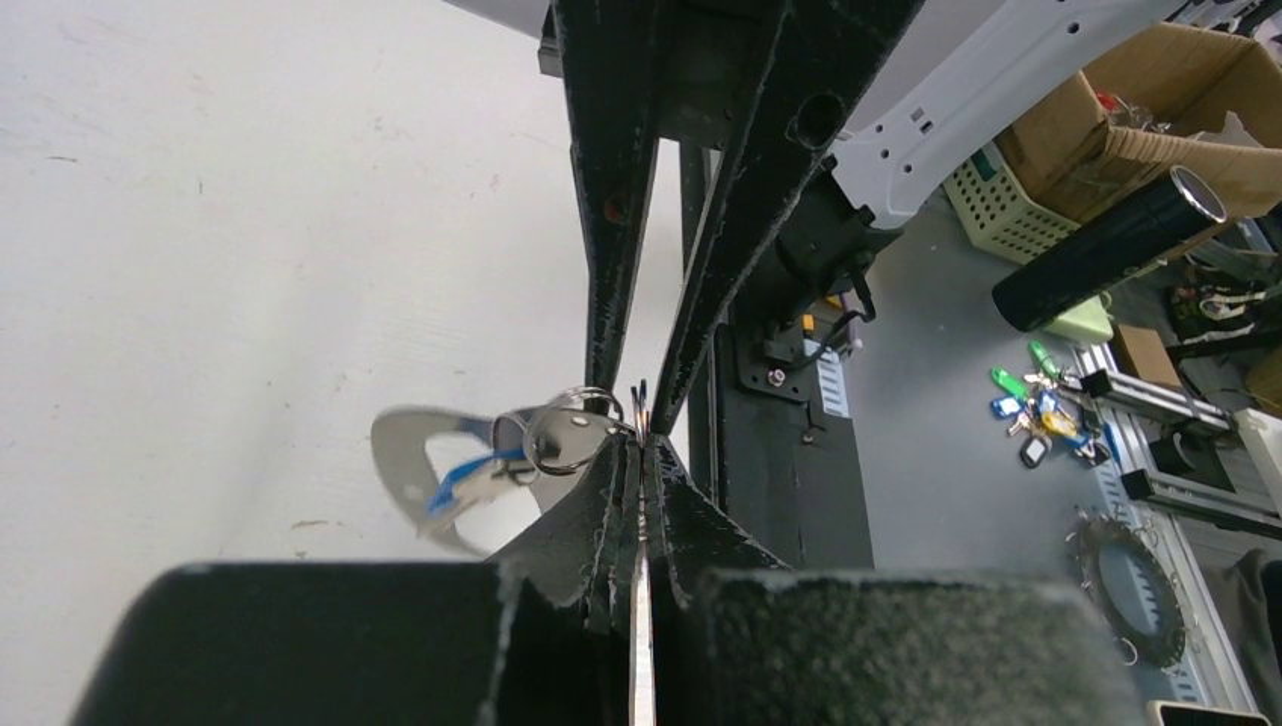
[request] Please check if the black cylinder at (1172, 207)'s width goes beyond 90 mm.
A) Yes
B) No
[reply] B
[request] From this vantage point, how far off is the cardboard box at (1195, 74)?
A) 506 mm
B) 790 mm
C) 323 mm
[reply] B
